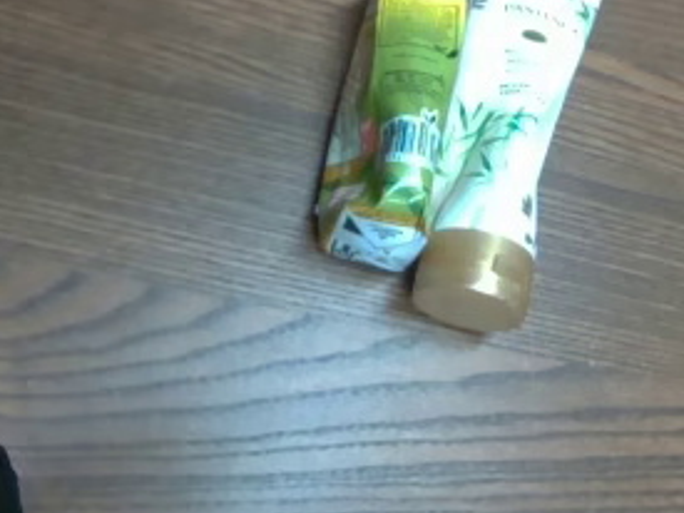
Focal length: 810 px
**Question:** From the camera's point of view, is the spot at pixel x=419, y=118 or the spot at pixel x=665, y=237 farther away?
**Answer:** The spot at pixel x=665, y=237.

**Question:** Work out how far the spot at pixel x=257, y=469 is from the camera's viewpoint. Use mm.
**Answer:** 331 mm.

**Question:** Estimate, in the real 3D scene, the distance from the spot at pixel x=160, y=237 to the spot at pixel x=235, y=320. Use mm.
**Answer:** 46 mm.

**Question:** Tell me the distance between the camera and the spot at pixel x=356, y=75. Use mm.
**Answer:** 347 mm.

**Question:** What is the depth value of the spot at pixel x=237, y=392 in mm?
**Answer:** 337 mm.

